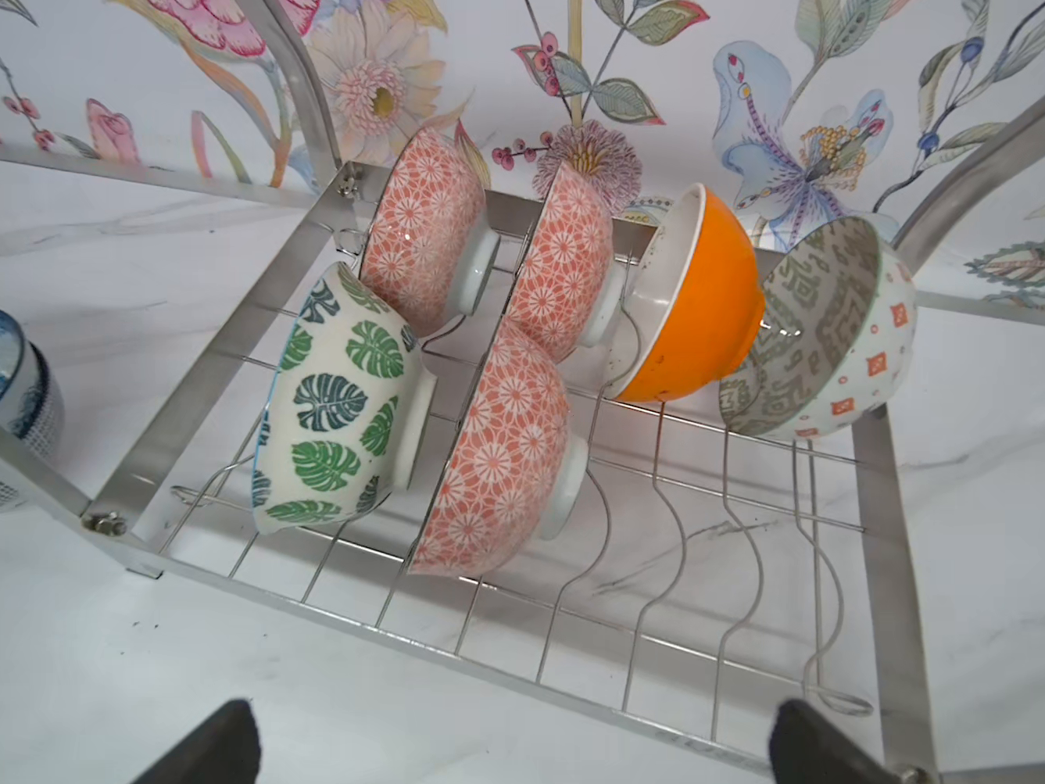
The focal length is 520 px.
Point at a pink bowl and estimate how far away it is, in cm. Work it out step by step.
Location: (511, 481)
Opposite edges: (475, 575), (554, 367)
Size in the image = sqrt((554 - 475)^2 + (575 - 367)^2) = 222 px
Real size ≈ 8.4 cm
Distance from the camera = focal length * real size / size in the image = 520 * 8.4 / 222 = 19.7 cm
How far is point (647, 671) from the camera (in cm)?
27.3
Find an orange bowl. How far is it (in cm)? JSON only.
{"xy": [694, 305], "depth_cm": 24.3}
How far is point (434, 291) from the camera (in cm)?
27.7
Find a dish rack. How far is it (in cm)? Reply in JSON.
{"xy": [673, 617], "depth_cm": 28.8}
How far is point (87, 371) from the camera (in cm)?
35.9
